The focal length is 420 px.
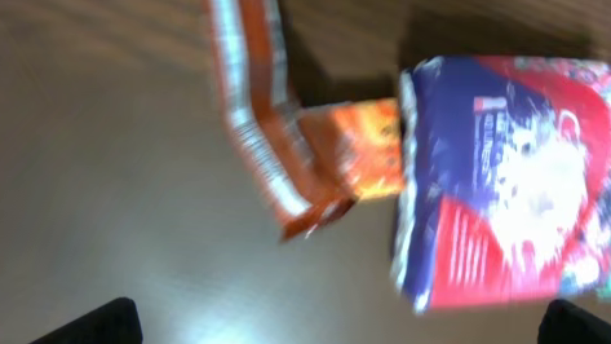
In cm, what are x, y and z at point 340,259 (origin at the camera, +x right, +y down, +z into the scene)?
(2.3, 5.6, 26.7)

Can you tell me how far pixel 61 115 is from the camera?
244 mm

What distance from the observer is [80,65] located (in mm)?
242

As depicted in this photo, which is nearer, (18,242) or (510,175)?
(510,175)

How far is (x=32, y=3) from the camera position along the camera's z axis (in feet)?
0.776

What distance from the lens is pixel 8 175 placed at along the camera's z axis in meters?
0.247

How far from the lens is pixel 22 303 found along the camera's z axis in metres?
0.257

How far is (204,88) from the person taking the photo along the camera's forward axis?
0.813 feet

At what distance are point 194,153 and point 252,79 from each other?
6.5 centimetres

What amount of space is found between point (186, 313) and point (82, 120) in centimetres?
12.9

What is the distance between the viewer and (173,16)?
9.51 inches

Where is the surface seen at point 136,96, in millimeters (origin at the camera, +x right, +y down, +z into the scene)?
(-96, -43, 246)

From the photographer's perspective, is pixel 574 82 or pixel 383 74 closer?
pixel 574 82

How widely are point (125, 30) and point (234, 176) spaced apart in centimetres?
10.1

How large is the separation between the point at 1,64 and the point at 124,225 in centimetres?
10.9

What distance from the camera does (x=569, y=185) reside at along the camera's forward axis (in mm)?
205

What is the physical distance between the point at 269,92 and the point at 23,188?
15.3 cm

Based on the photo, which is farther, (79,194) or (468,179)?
(79,194)

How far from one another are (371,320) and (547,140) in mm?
156

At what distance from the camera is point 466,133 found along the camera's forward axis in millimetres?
204

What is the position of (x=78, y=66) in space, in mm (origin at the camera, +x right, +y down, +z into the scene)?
(-126, -58, 242)
